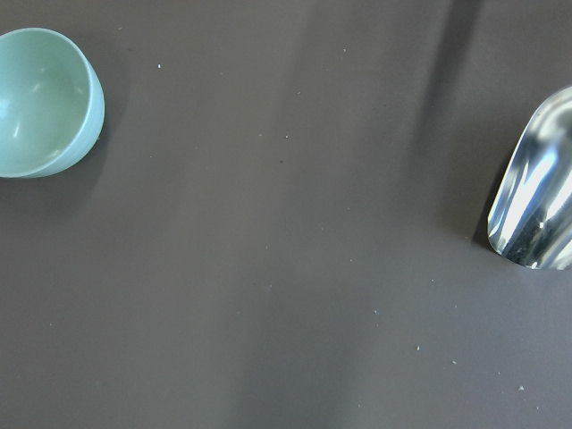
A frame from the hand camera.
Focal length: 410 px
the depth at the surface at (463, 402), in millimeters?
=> I'd estimate 320mm.
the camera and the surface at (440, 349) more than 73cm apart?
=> No
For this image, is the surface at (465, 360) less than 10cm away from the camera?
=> No
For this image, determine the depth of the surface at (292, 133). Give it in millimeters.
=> Depth: 372mm.
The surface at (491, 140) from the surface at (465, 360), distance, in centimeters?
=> 18.1cm
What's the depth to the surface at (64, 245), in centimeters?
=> Maybe 38.6cm.
